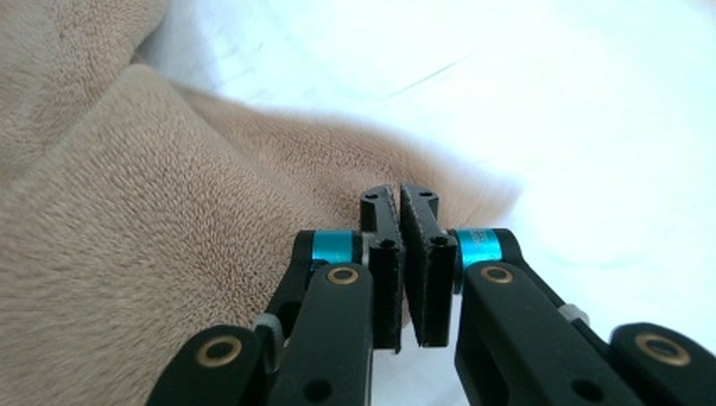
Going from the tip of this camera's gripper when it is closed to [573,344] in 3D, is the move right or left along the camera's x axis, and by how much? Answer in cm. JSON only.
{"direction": "right", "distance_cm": 2.3}

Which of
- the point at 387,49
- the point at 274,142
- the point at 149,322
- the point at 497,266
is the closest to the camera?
the point at 497,266

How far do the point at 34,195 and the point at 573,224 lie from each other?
25.1 cm

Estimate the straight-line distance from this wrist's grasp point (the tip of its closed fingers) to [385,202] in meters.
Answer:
0.008

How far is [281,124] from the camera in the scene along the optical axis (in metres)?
0.20

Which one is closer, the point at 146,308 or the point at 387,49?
the point at 146,308

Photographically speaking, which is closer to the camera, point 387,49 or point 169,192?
point 169,192

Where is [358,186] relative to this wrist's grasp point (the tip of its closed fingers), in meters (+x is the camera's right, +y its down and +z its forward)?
(-0.008, -0.014, 0.066)

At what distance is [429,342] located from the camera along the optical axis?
0.09 meters

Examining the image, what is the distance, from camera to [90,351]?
0.13 meters

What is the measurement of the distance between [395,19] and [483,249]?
212 millimetres

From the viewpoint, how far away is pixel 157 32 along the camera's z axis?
24.1 cm

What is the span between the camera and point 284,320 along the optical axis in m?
0.07

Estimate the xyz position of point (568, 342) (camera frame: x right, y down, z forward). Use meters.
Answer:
(0.031, 0.021, 0.054)

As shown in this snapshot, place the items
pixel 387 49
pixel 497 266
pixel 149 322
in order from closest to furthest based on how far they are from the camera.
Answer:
1. pixel 497 266
2. pixel 149 322
3. pixel 387 49

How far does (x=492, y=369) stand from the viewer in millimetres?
66

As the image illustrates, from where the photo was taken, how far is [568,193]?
19.0cm

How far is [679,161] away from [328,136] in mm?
192

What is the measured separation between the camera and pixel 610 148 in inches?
8.01

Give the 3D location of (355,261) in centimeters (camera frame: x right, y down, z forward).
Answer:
(0.0, 1.3, 8.3)

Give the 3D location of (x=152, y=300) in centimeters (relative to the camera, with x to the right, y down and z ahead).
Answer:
(-8.0, 3.8, 14.3)

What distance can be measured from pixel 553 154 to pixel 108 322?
0.731 ft

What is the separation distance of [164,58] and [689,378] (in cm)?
27.3

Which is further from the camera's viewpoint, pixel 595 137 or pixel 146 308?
pixel 595 137

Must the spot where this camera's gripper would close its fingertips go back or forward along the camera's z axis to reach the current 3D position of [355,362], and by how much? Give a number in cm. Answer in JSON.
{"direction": "back", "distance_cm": 6.1}

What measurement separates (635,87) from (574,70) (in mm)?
37

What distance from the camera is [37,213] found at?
155 millimetres
